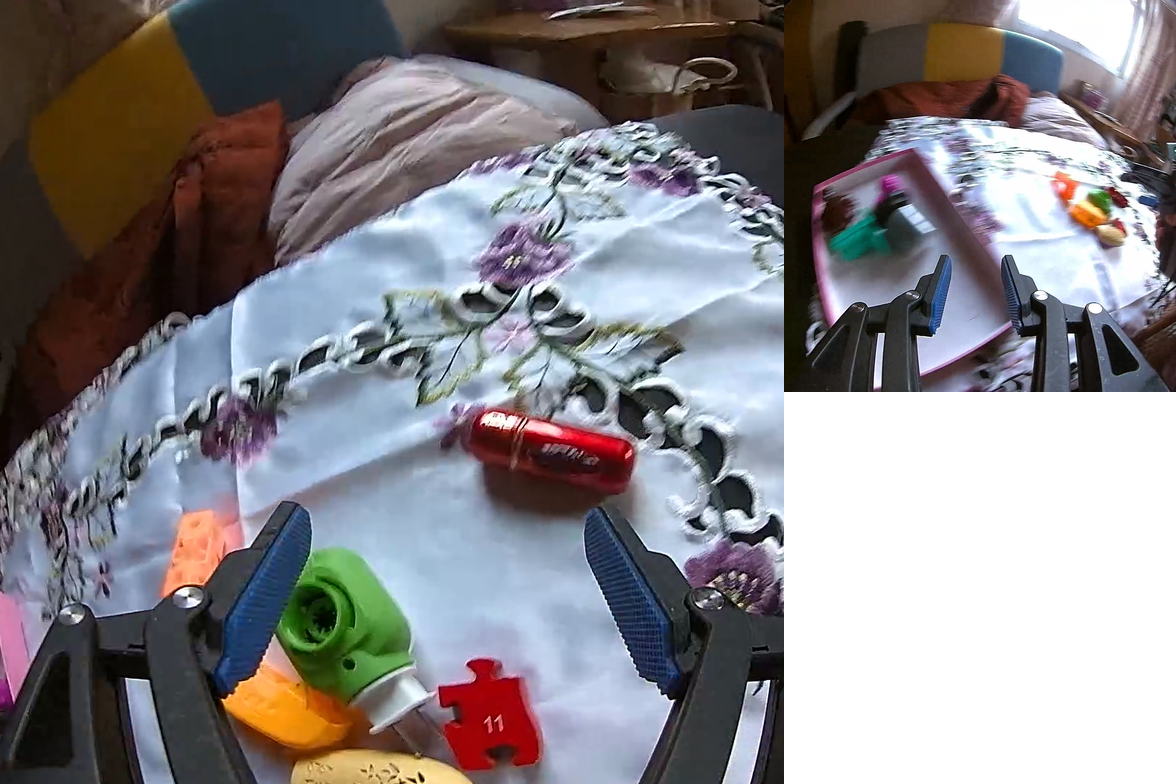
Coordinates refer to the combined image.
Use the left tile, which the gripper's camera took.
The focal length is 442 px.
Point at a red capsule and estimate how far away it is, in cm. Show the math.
Pixel: (550, 452)
Edges: (533, 477), (548, 420)
Size in pixels = sqrt((548 - 533)**2 + (477 - 420)**2) = 59 px
Actual size ~ 2.4 cm
Depth = focal length * actual size / size in pixels = 442 * 2.4 / 59 = 18.0 cm
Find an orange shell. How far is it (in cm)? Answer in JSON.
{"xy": [285, 710], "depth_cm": 12.9}
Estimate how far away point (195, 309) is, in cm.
48.1
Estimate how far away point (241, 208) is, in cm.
46.4
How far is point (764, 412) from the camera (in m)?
0.17
